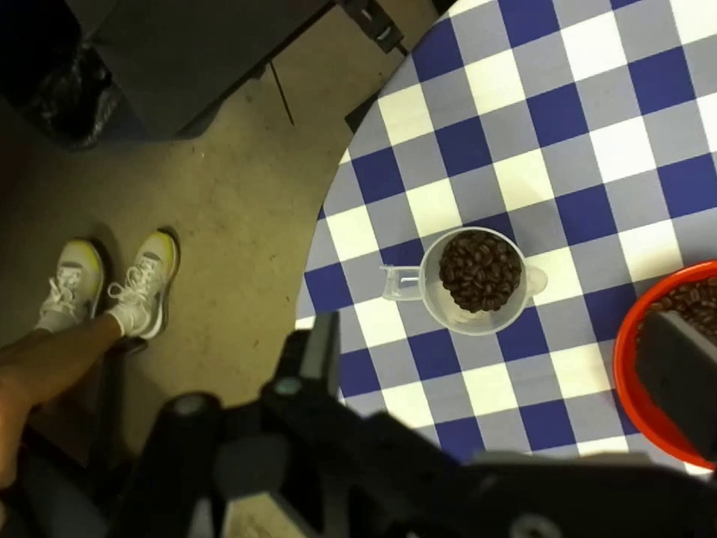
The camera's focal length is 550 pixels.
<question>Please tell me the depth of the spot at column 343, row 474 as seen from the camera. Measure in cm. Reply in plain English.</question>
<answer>Measured from the camera, the spot at column 343, row 474 is 9.3 centimeters away.</answer>
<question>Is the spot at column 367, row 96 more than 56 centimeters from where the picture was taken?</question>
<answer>Yes</answer>
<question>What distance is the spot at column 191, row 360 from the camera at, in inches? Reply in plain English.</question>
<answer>From the viewpoint of this photo, the spot at column 191, row 360 is 59.3 inches away.</answer>
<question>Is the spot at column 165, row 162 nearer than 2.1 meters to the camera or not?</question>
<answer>Yes</answer>
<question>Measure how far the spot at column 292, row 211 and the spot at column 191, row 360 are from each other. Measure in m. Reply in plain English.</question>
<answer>The segment joining the spot at column 292, row 211 and the spot at column 191, row 360 has a length of 0.508 meters.</answer>
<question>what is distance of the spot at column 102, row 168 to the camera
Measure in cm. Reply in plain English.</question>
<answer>The depth of the spot at column 102, row 168 is 149.1 centimeters.</answer>
